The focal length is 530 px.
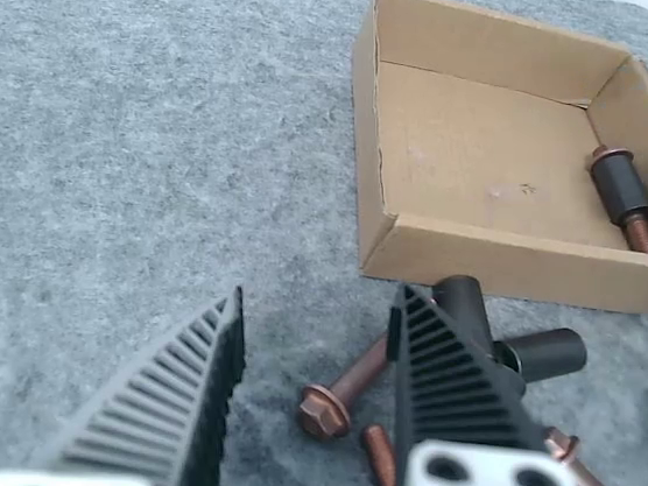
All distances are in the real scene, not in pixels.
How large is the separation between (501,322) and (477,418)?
135 mm

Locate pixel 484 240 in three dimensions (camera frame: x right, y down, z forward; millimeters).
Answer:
(56, -1, 185)

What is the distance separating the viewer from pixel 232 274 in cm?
20.1

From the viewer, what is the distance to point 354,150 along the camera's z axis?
0.844ft

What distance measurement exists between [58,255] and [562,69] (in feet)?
0.902

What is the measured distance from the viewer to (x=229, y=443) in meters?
0.164

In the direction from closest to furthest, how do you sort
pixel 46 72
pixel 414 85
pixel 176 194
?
pixel 176 194
pixel 46 72
pixel 414 85

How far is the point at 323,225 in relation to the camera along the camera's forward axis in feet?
0.738

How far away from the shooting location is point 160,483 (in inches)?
2.94

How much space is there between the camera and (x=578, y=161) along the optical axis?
288 millimetres

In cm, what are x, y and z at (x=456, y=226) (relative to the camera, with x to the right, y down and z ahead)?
(4.6, -0.6, 18.4)

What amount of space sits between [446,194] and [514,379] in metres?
0.097

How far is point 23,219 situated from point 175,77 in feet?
0.349

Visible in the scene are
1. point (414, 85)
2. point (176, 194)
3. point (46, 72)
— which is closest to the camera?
point (176, 194)

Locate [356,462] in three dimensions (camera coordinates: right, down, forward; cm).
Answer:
(1.0, 7.0, 16.9)

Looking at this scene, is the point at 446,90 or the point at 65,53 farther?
the point at 446,90

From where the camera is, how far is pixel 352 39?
316 millimetres

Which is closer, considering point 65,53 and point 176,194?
point 176,194

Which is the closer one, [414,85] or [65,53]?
[65,53]

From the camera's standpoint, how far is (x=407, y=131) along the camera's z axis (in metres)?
0.268

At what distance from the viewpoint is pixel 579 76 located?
30.4 centimetres

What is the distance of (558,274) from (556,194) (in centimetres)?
7.7

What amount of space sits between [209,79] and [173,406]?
21.0cm
